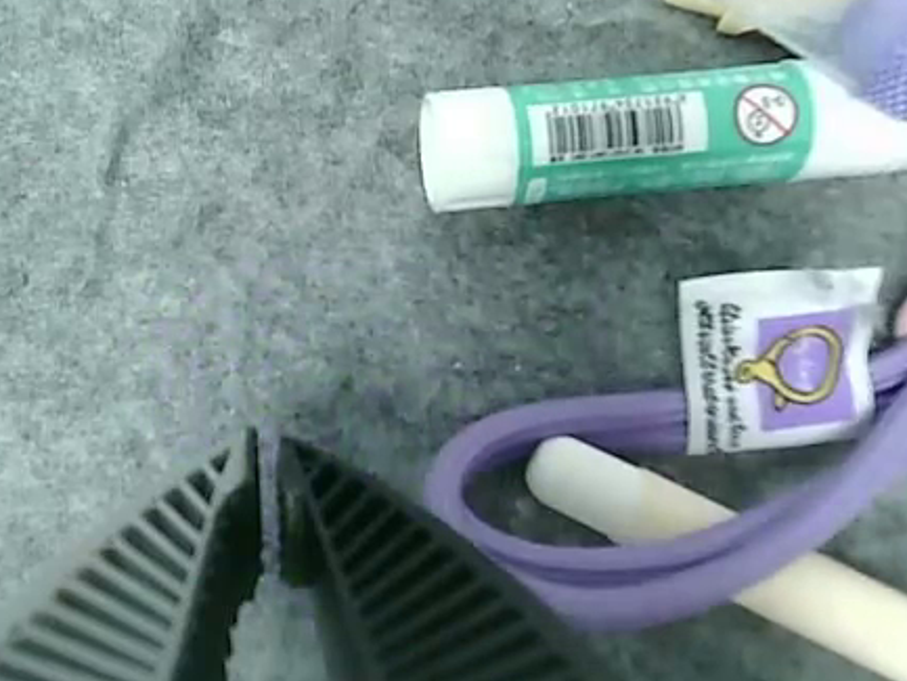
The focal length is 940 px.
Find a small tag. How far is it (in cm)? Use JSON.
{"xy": [773, 340], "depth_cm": 14.7}
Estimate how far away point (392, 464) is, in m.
0.155
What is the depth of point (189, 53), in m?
0.176
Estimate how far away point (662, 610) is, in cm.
13.4
